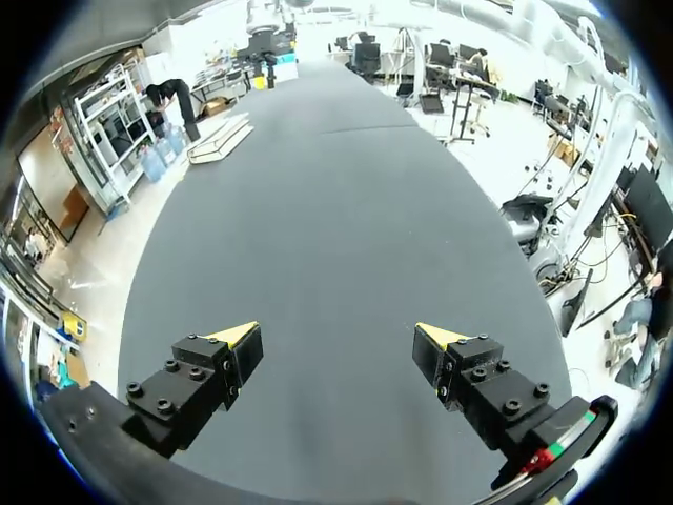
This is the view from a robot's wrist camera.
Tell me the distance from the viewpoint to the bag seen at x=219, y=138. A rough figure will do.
roughly 19 in

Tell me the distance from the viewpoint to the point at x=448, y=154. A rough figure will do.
roughly 17 in

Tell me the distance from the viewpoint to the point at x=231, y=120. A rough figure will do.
roughly 22 in

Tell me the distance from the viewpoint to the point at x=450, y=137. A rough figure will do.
roughly 71 in

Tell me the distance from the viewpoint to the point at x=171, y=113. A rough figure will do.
roughly 114 in

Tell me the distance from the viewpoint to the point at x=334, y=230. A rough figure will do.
roughly 13 in

